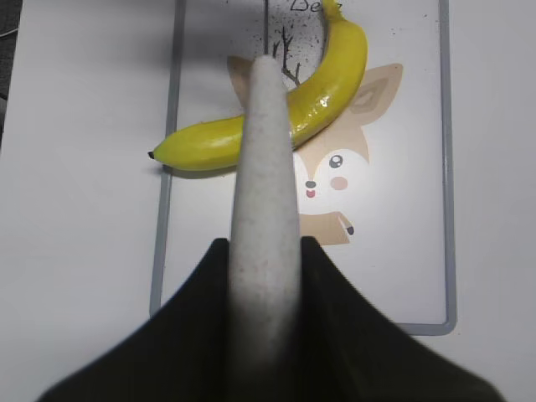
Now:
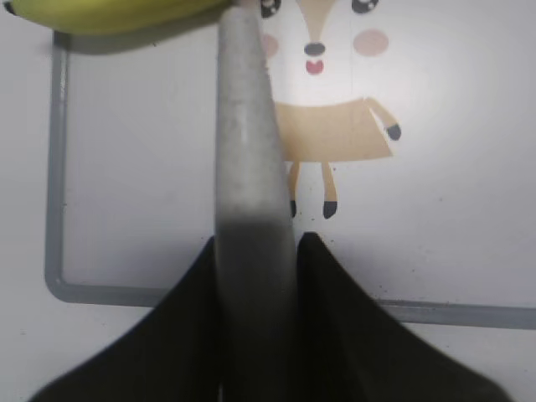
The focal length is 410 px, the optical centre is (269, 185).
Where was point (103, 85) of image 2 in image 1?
[191, 195]
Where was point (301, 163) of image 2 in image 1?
hidden
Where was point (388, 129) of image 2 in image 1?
[347, 228]
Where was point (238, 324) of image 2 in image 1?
moved
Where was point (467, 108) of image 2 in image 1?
[385, 220]
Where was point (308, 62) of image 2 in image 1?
[307, 191]
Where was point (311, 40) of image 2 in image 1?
[308, 179]
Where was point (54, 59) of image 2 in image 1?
[162, 178]
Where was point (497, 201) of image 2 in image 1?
[401, 267]
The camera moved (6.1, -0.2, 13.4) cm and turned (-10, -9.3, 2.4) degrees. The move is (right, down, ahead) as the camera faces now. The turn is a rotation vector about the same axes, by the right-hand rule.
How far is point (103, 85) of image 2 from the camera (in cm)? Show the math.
Match in image 1: (191, 195)
Lens distortion: small
With the camera's turn undone = (191, 195) rotated by (10, 9.3, -2.4) degrees = (257, 125)
Disparity in x = 257 − 103 = 154 px
Pixels from centre = 257 − 269 = -12 px
Depth = (focal length × move right − pixels from centre × move ahead) ÷ disparity = (410 × 6.1 − (-12) × 13.4) ÷ 154 = (2501 − (-160.8)) ÷ 154 = 2661.8 ÷ 154 = 17.3 cm
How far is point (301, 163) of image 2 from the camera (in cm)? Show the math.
Match in image 1: hidden, so can't triangulate
Depth ≈ 16.0 cm
